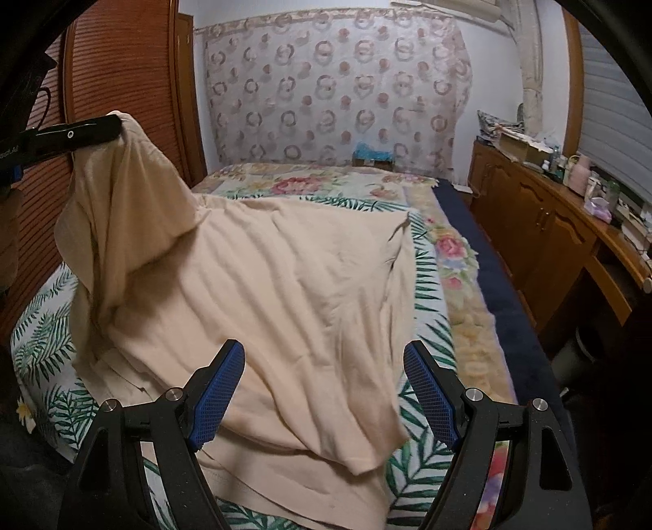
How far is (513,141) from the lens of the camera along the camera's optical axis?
1.082 metres

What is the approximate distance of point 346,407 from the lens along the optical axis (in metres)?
0.150

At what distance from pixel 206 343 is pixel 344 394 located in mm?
124

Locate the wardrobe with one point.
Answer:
(122, 81)

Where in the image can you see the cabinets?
(542, 228)

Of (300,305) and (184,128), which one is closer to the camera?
(300,305)

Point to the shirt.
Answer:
[285, 293]

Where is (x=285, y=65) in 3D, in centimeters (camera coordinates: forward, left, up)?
(144.6, 30.6, 167.4)

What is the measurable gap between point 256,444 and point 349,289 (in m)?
0.148

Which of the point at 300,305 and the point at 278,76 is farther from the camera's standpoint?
the point at 278,76

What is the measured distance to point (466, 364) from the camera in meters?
0.441

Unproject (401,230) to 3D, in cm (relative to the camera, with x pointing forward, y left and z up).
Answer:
(31.5, -9.9, 6.2)

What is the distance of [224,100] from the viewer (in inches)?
65.27

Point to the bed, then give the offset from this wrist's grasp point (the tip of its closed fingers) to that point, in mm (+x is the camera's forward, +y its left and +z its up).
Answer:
[457, 261], offset (589, -414, 91)

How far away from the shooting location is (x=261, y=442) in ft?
0.453

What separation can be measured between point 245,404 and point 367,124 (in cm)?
208.2

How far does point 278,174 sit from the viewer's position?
1343 millimetres

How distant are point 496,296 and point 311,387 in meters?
0.656

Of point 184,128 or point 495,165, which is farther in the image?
point 495,165

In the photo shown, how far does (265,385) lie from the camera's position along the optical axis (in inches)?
6.58

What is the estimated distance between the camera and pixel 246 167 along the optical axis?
4.487 ft
